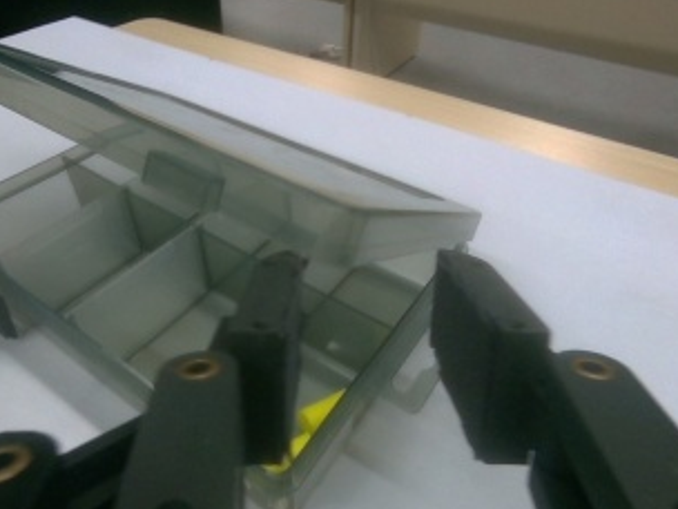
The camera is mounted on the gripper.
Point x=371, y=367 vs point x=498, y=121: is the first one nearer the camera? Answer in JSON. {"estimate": true}
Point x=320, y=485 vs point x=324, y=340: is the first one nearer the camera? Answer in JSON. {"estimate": true}
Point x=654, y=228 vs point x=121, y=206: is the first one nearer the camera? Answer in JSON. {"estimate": false}
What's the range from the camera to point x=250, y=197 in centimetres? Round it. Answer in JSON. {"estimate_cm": 12}
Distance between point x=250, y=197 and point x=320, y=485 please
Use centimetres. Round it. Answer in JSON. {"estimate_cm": 11}
